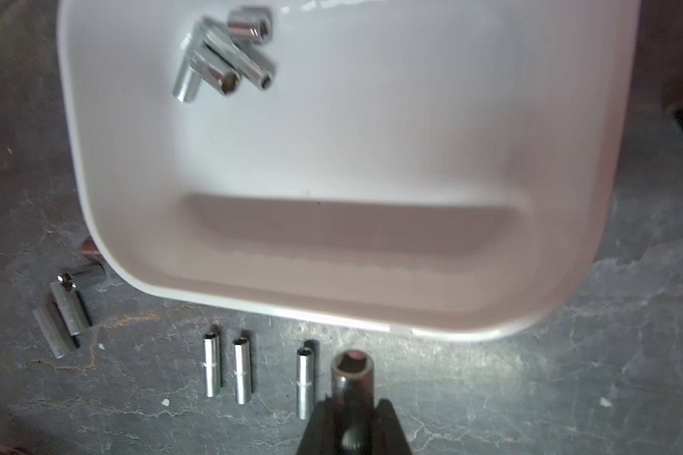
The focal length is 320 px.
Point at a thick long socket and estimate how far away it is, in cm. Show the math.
Pixel: (305, 354)
Endpoints: (304, 346), (305, 420)
Size in the image = sqrt((305 - 304)^2 + (420 - 346)^2) = 74 px
Real size: about 5.2 cm
Depth = focal length * real size / size in the image = 320 * 5.2 / 74 = 22.5 cm
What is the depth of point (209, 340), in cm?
24.3
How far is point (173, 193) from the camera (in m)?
0.223
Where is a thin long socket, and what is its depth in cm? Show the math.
Pixel: (241, 344)
Endpoints: (240, 337), (244, 403)
Size in the image = sqrt((244 - 240)^2 + (403 - 337)^2) = 66 px
Real size: about 4.8 cm
Depth = focal length * real size / size in the image = 320 * 4.8 / 66 = 23.3 cm
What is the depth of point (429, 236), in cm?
18.6
